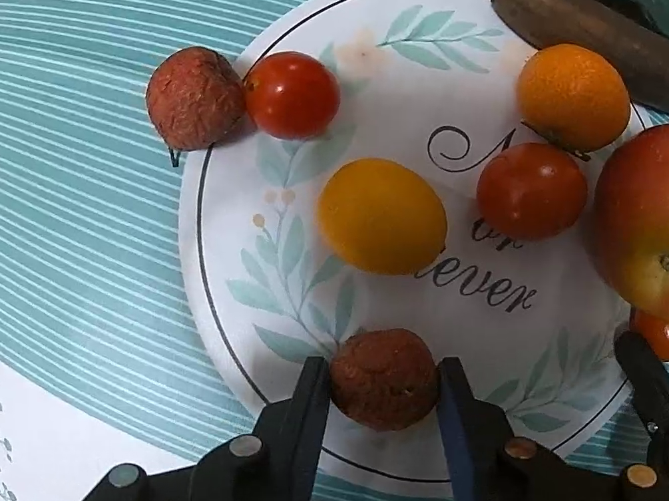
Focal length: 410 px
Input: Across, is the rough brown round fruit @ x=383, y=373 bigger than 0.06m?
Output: No.
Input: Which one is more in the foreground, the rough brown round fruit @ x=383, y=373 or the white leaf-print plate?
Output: The rough brown round fruit.
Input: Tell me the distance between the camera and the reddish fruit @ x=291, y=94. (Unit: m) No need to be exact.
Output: 0.10m.
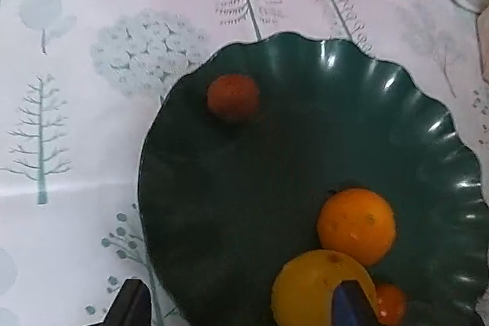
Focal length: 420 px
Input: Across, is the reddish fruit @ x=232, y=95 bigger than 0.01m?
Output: Yes.
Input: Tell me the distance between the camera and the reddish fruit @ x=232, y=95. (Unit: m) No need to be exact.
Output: 0.25m.
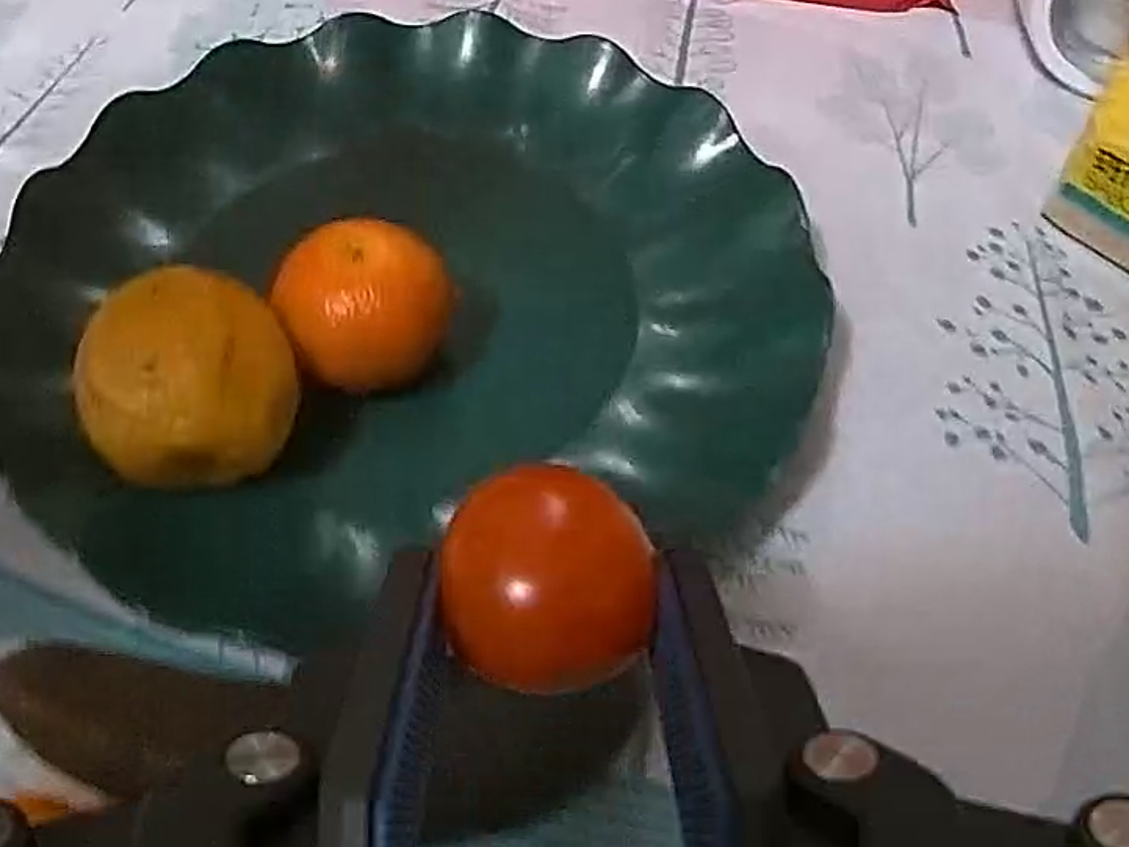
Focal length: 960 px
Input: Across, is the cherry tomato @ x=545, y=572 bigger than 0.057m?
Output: No.
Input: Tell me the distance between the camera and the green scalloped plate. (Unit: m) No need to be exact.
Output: 0.28m.
